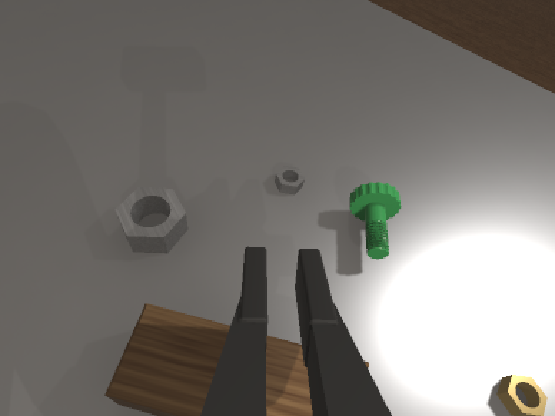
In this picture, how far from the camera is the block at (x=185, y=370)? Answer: approx. 139 millimeters
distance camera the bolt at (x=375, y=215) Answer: approx. 206 millimeters
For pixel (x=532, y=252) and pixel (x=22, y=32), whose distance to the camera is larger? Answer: pixel (x=22, y=32)
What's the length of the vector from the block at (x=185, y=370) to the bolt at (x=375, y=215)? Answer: approx. 127 millimeters
